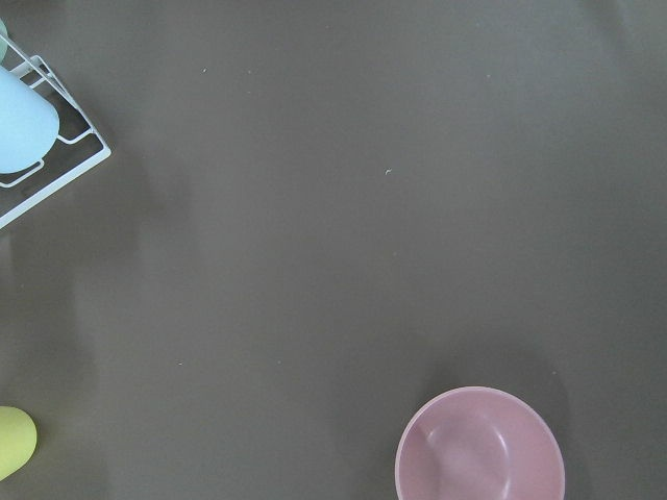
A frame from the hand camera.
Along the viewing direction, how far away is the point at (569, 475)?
It's about 0.440 m away.
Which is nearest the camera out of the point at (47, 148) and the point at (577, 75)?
Should be the point at (47, 148).
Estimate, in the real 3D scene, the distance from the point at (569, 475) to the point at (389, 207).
My estimate is 0.298 m.
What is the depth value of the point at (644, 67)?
Somewhere near 0.519 m.
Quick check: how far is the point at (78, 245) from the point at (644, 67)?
They're about 0.613 m apart.
